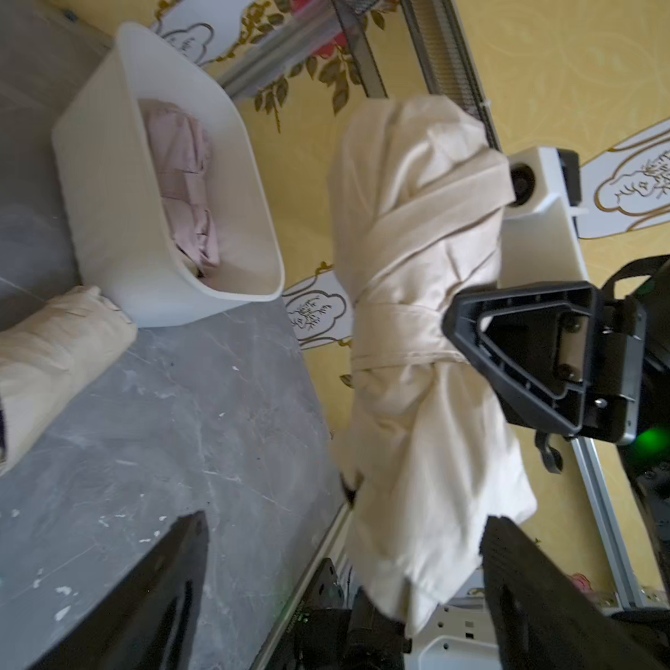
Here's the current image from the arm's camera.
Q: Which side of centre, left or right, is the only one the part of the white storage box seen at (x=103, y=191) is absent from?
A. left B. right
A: B.
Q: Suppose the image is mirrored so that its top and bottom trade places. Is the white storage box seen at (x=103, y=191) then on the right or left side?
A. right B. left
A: B.
